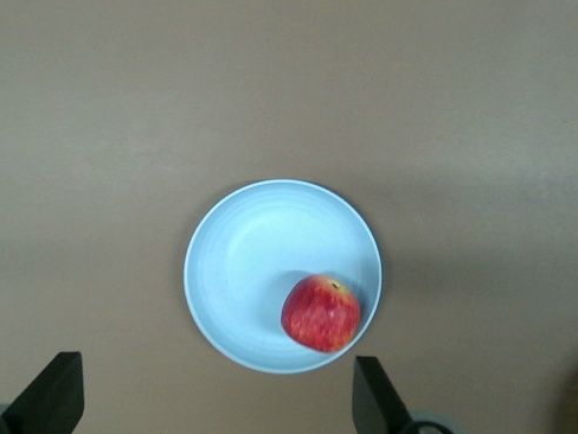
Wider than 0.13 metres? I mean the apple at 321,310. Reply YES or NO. NO
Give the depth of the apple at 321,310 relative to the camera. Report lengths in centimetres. 44.1 centimetres
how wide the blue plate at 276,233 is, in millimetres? 200 millimetres
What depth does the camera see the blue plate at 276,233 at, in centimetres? 48.1 centimetres
